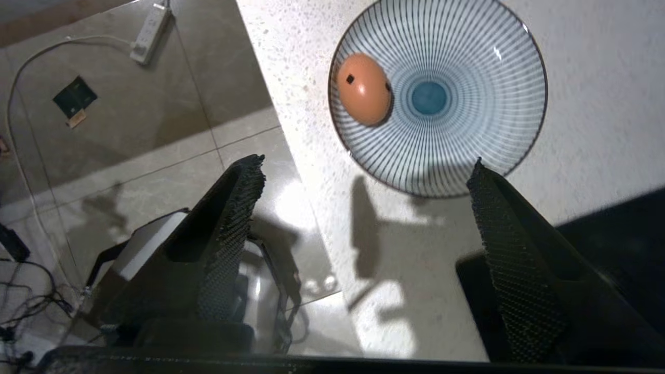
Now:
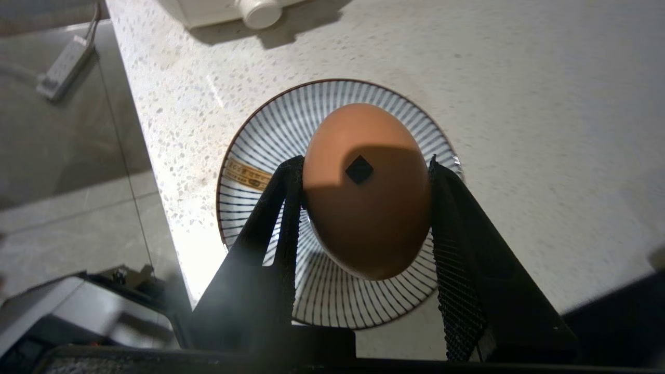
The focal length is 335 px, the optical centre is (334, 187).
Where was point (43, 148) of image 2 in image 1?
[141, 108]
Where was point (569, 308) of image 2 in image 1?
[644, 191]
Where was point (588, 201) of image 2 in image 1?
out of view
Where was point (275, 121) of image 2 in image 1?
[363, 28]
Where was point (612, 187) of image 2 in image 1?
out of view
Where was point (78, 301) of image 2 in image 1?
hidden
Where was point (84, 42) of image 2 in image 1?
[162, 8]
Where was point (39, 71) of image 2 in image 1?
[130, 39]
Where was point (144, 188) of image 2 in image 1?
[224, 139]
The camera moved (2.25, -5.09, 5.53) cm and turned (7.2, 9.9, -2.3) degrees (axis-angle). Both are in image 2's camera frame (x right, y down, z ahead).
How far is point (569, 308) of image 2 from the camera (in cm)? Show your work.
Same point in image 1: (644, 191)
Lens distortion: small
With the camera's turn undone = (644, 191) rotated by (-7.2, -9.9, 2.3) degrees = (552, 240)
Parallax in y = 240 − 308 = -68 px
Pixels from centre = 240 − 187 = 53 px
Depth = (focal length × move down − pixels from centre × move ahead) / parallax = (335 × (-5.09) − 53 × 5.53) / (-68) = (-1705.15 − 293.09) / (-68) = -1998.24 / (-68) = 29.4 cm
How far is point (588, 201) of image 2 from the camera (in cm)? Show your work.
Same point in image 1: out of view, so can't triangulate
Depth by eye ≈ 30.6 cm
